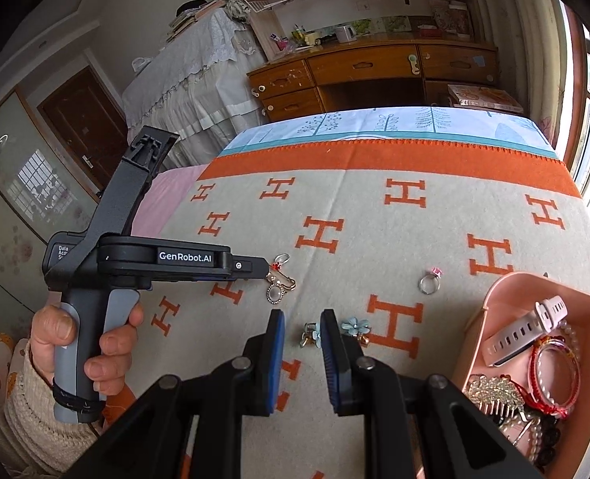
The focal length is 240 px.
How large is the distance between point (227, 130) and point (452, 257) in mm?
1415

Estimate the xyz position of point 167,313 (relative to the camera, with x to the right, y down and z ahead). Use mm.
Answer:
(-164, 92, 270)

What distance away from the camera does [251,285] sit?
246mm

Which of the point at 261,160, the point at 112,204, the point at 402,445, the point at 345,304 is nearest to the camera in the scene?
the point at 402,445

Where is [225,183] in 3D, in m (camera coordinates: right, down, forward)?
(-0.123, -0.099, 0.411)

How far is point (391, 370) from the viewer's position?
0.069 m

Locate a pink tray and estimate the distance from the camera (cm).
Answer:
[499, 297], 11.9 cm

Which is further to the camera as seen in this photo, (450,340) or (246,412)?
(450,340)

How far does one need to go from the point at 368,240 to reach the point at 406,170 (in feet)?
0.381

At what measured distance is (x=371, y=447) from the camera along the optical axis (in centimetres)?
4.1

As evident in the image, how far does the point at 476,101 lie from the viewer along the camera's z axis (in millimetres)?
495

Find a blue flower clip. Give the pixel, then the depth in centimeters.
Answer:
(350, 327), 17.7 centimeters

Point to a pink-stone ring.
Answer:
[429, 282]

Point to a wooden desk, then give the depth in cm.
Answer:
(380, 72), 80.2 cm

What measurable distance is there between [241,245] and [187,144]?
152.5 cm

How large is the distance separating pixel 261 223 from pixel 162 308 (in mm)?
177

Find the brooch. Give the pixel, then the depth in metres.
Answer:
[279, 284], 0.231 metres

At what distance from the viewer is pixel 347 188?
0.284 m

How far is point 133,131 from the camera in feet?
5.629

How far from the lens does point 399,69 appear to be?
2.460 feet

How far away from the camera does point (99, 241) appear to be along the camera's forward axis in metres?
0.107

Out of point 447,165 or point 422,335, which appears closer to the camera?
point 422,335
